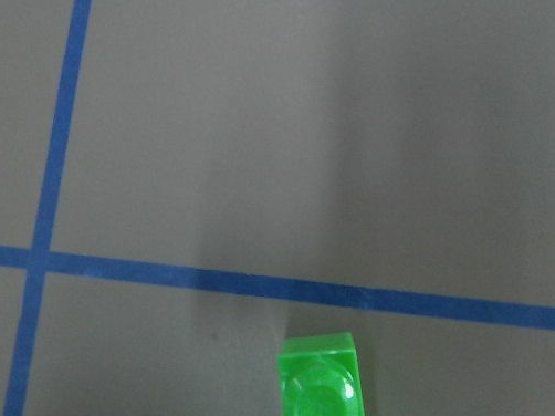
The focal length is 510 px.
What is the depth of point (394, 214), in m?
0.24
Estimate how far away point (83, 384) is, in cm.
24.3
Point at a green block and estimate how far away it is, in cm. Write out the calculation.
Position in the image: (320, 386)
Edges: (279, 382), (358, 373)
Apparent size = sqrt((358 - 279)^2 + (382 - 373)^2) = 80 px
True size: about 3.1 cm
Depth = focal length * true size / apparent size = 510 * 3.1 / 80 = 19.8 cm
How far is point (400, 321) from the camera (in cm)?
23.5
